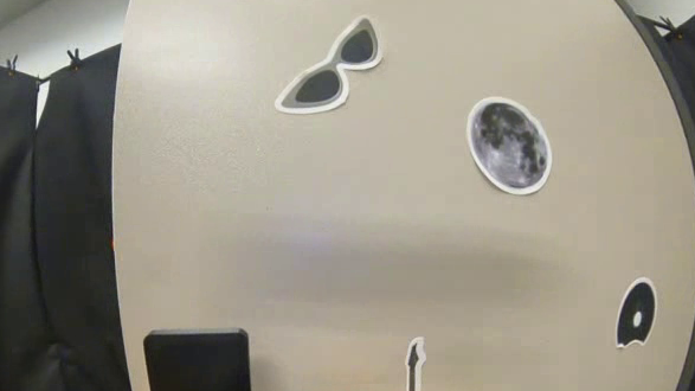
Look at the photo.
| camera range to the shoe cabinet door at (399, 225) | 5.7 in |
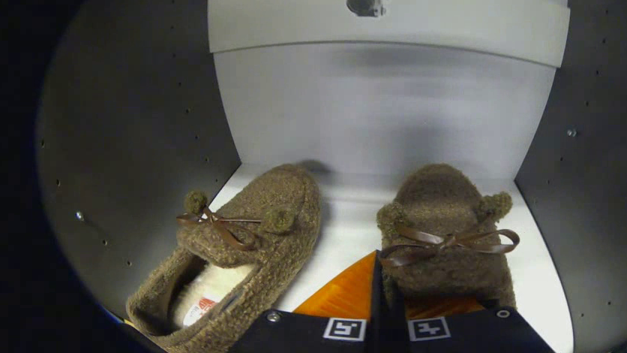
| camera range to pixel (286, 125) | 9.8 in |
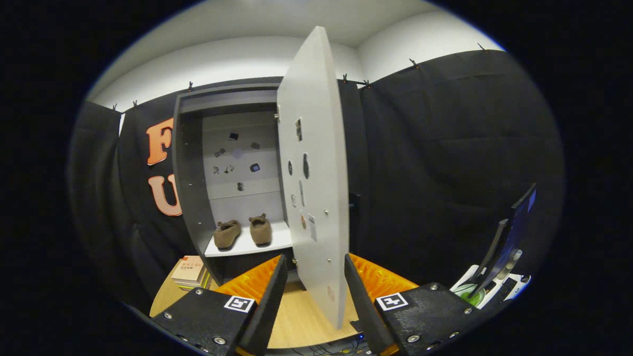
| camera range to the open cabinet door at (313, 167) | 9.6 in |
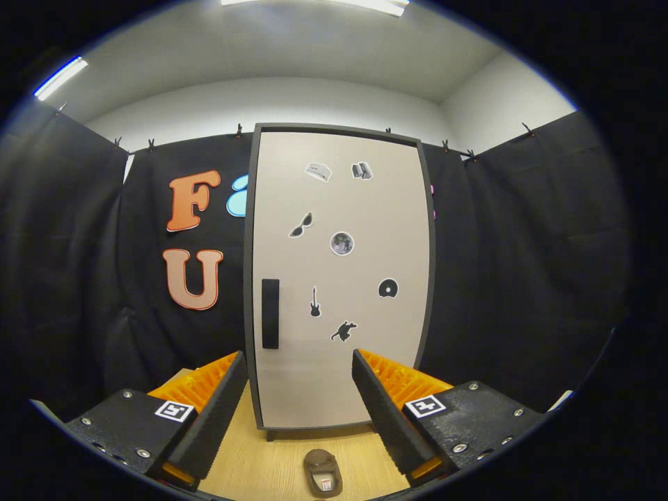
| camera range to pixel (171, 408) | 2.0 in |
